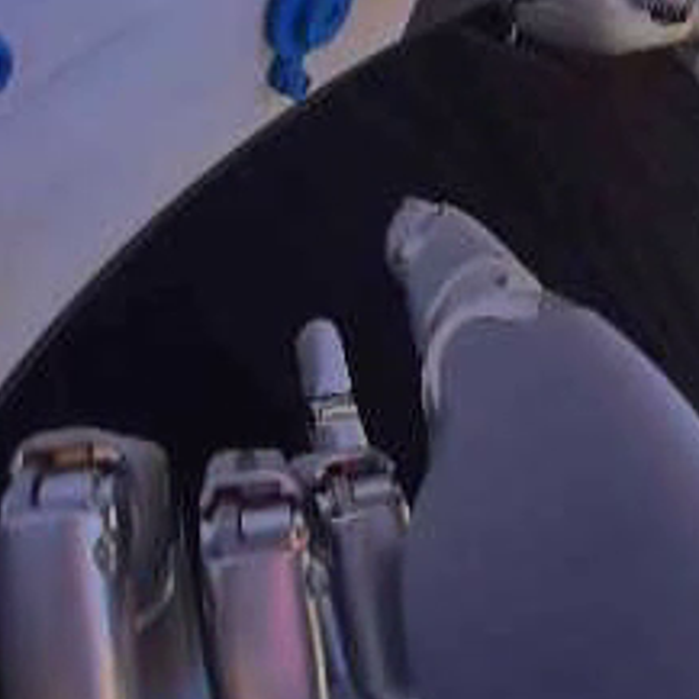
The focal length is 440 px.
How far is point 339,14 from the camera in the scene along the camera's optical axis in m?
0.23

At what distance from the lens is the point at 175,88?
189 millimetres

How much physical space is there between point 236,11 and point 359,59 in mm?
163

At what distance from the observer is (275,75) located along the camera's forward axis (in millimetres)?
243

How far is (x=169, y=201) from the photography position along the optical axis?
0.25 metres

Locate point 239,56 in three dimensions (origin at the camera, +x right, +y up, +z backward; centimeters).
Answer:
(-6.2, 12.3, -21.3)

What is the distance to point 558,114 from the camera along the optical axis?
1056 millimetres

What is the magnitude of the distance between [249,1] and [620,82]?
1.57 m

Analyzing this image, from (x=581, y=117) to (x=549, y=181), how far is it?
1.048 ft

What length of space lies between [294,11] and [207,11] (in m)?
0.05

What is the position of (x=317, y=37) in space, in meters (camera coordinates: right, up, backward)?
(-0.023, 0.138, -0.223)

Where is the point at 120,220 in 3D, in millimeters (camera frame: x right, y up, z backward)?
(-122, 55, -216)

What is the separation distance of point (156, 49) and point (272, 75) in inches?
3.65

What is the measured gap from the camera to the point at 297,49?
0.746ft

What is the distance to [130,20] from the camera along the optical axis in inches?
5.57

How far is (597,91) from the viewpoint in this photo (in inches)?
45.90

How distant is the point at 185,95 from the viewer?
0.20 meters

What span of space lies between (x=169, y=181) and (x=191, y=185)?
2.3 centimetres
